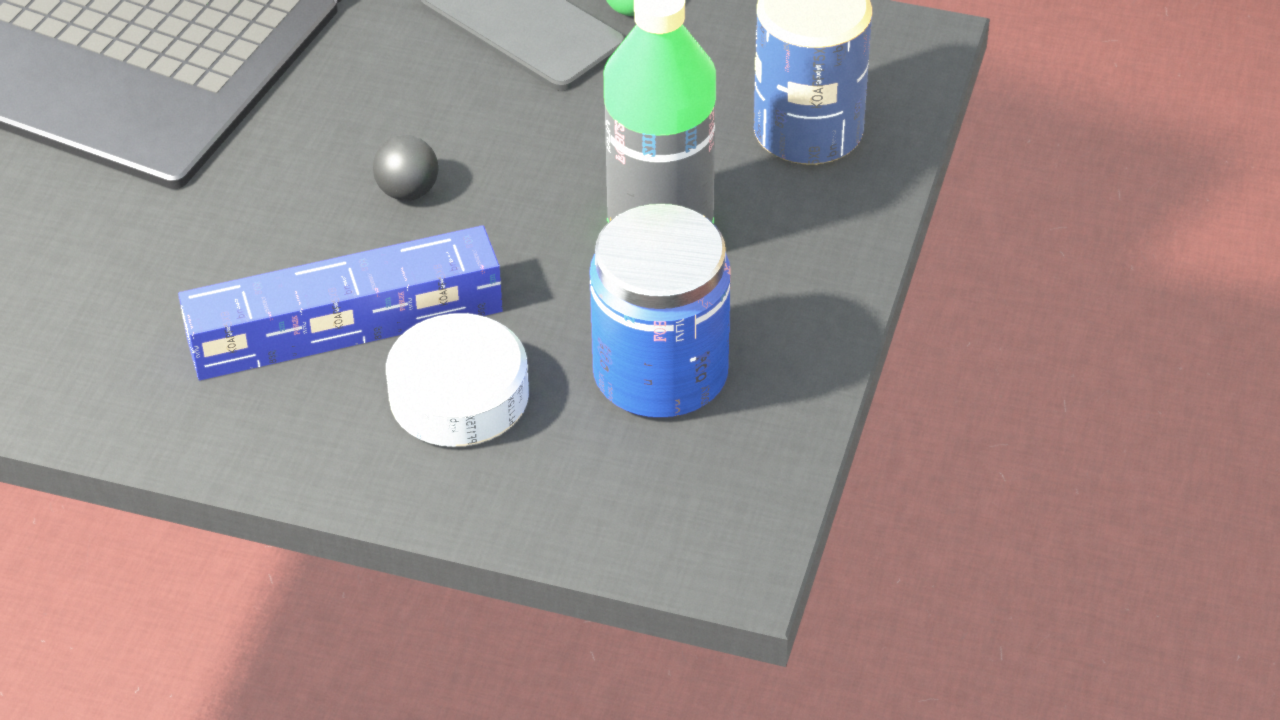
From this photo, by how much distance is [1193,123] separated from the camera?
3.198 meters

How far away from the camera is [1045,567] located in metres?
2.737

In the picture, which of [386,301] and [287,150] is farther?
[287,150]

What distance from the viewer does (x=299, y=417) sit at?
5.314ft

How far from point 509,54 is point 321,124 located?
0.141m

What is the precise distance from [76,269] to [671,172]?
39.1cm

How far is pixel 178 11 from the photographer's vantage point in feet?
6.113

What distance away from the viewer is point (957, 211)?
3098 millimetres

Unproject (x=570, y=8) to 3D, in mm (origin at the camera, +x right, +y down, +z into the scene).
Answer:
(-49, -247, 1869)

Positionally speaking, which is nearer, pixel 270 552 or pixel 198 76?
pixel 198 76

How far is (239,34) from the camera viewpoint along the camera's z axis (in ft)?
6.060

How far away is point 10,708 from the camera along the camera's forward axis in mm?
2628

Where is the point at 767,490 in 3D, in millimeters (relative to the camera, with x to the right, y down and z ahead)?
(76, 77, 1577)

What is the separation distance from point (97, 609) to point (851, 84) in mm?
1280

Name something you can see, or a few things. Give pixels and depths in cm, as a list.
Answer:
- box (339,302): 162.9 cm
- bottle (660,115): 161.0 cm

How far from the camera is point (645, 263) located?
155.2 centimetres

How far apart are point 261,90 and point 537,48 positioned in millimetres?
192

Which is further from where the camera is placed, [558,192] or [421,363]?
[558,192]
